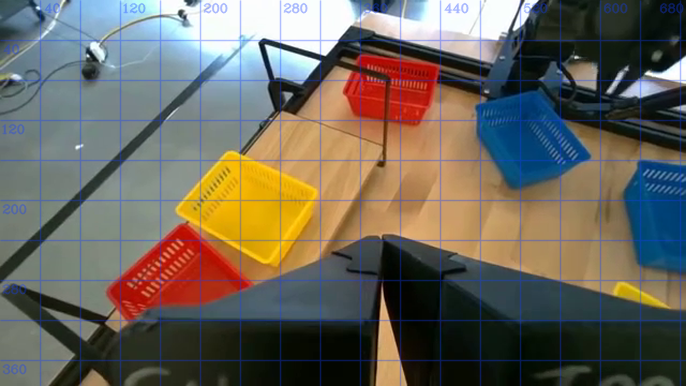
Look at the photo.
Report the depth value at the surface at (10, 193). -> Looks like 1.72 metres.
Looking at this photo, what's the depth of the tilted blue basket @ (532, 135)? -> 0.60 metres or so.
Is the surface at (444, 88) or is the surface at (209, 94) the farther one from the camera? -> The surface at (209, 94) is farther.
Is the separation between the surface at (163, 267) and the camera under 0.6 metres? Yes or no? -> Yes
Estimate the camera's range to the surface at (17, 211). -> It's roughly 1.66 metres from the lens.
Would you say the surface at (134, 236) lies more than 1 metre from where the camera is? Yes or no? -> Yes
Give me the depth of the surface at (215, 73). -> 2.15 metres.
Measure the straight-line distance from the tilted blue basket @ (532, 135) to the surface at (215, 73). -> roughly 2.03 metres
